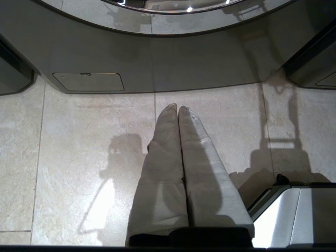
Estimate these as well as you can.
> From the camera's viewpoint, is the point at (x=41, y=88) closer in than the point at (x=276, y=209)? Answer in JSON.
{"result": false}
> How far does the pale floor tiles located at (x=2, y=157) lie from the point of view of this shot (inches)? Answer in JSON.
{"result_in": 24.8}
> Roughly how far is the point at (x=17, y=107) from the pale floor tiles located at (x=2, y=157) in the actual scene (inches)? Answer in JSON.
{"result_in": 5.9}
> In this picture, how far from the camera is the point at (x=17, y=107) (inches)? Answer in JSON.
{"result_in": 26.0}
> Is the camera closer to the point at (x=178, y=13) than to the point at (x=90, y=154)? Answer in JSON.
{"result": true}
